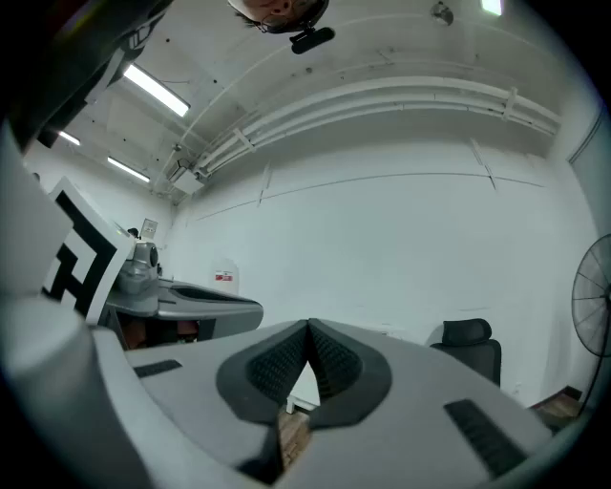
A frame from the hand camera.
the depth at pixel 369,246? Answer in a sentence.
Pixel 369,246 sits about 1046 mm away.
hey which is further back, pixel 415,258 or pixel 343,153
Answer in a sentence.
It's pixel 343,153.
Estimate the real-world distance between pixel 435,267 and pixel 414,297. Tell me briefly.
Around 249 mm.
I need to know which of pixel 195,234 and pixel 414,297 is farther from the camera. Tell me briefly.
Pixel 195,234, by depth.
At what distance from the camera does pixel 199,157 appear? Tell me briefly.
2192 mm, roughly.
